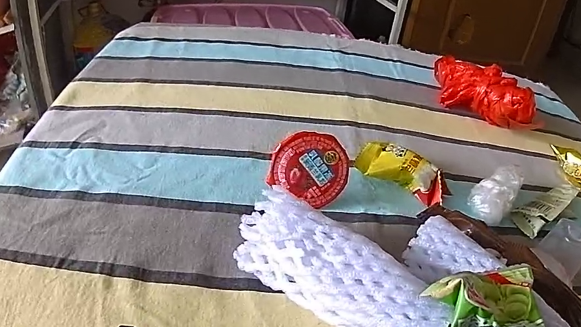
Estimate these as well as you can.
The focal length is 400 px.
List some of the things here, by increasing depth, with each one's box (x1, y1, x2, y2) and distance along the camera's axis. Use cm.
1. white foam fruit net: [403, 216, 507, 283], 18.8 cm
2. red round lid: [267, 131, 350, 209], 22.2 cm
3. crumpled clear plastic: [468, 165, 523, 226], 23.3 cm
4. yellow snack wrapper: [354, 142, 449, 206], 24.7 cm
5. red plastic bag: [434, 56, 538, 128], 32.3 cm
6. pink plastic basket: [151, 3, 354, 39], 103.7 cm

